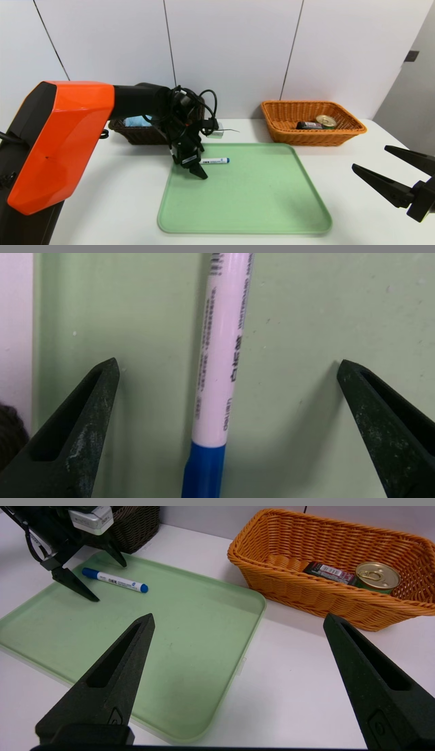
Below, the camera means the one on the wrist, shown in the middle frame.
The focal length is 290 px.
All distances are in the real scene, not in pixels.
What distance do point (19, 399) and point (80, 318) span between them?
53 mm

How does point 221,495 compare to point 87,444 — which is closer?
point 87,444

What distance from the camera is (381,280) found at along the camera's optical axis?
0.119 meters

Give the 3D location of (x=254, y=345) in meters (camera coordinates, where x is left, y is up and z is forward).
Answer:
(-0.016, 0.012, 0.126)

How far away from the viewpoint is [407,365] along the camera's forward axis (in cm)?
12.6

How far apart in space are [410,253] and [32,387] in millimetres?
163

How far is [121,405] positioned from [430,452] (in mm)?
115

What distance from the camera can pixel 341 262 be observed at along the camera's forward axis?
0.118 m

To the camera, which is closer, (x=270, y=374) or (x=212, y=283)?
(x=212, y=283)

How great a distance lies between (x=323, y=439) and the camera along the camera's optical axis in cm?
13.5

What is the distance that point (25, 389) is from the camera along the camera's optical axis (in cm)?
13.7

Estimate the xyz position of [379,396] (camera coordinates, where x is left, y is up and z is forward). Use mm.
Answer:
(-53, -7, 97)

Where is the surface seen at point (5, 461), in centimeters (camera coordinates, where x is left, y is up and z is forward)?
(8.2, -3.3, 10.9)

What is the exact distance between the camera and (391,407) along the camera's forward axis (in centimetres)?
9.6

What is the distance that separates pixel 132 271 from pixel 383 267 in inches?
3.94

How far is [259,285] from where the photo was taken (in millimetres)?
120

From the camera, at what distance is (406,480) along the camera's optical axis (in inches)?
3.21

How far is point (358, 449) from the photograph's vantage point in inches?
5.34

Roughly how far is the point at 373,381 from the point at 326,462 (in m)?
0.049

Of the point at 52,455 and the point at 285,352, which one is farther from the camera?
the point at 285,352

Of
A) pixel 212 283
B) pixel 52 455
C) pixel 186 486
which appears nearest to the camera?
pixel 52 455

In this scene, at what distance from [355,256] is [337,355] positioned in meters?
0.039

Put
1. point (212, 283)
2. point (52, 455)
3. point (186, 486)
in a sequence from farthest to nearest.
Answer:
point (186, 486) > point (212, 283) > point (52, 455)
